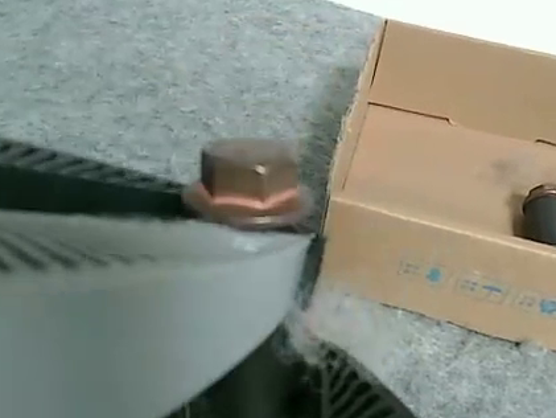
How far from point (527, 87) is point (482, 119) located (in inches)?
1.14

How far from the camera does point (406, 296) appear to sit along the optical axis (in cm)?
23.1

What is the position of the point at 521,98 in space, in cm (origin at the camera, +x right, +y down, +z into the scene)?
(13.2, -6.0, 32.4)

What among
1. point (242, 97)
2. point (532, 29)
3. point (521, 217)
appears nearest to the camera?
point (521, 217)

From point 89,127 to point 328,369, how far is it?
23.8cm

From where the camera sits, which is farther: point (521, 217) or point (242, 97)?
point (242, 97)

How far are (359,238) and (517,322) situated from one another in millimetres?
71

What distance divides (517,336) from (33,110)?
258mm

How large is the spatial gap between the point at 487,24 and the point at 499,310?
261mm

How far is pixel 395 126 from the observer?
336 mm

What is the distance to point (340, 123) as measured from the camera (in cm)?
33.6

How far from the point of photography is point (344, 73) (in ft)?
1.238

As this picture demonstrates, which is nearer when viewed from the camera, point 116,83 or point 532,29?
point 116,83

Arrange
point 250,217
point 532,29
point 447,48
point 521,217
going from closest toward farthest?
point 250,217 < point 521,217 < point 447,48 < point 532,29

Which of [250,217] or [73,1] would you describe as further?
[73,1]

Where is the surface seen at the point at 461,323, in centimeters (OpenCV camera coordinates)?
(7.3, 4.5, 23.4)

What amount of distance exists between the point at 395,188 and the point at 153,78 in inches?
6.15

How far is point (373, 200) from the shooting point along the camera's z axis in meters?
0.288

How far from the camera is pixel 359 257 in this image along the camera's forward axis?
22.3 cm

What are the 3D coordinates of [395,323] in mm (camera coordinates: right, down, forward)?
(47, 46, 236)

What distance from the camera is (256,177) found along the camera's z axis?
94 mm

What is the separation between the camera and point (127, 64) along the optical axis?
0.360 meters

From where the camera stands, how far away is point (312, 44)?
1.319 ft
